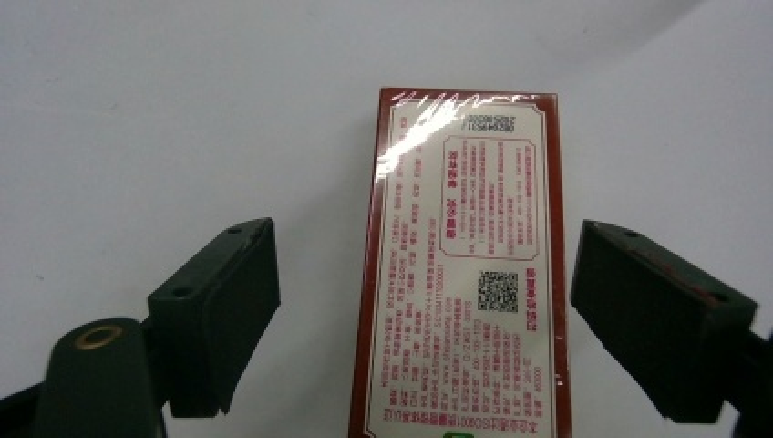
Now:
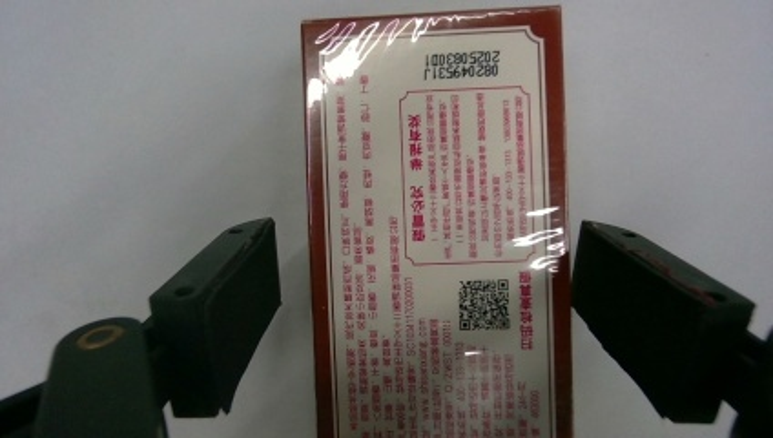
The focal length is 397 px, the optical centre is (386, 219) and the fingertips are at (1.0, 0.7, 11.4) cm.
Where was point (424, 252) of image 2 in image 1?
[454, 247]
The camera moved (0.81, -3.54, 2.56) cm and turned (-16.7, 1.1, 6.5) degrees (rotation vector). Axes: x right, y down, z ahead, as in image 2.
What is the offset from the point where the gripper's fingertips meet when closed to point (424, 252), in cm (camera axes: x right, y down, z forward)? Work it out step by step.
Same point in image 1: (454, 247)
Lens distortion: small
Without the rotation = (454, 247) rotated by (16.7, -1.1, -6.5) degrees = (444, 122)
Shift in y = 122 − 252 = -130 px
Pixels from centre = 122 − 219 = -97 px
Depth = (focal length × move down − pixels from centre × move ahead) ÷ shift = (397 × (-3.54) − (-97) × 2.56) ÷ (-130) = (-1405.38 − (-248.32)) ÷ (-130) = -1157.06 ÷ (-130) = 8.9 cm
Right of the camera = (x − centre x) × depth ÷ focal length = (424 − 386) × 8.9 ÷ 397 = 0.9 cm
Down from the camera = (y − centre y) × depth ÷ focal length = (252 − 219) × 8.9 ÷ 397 = 0.7 cm
Offset = (right, down, depth) − fingertips = (0.9, 0.7, 8.9) − (1.0, 0.7, 11.4) = (-0.1, 0.0, -2.5) cm
Would the fingertips close on that exact spot? yes
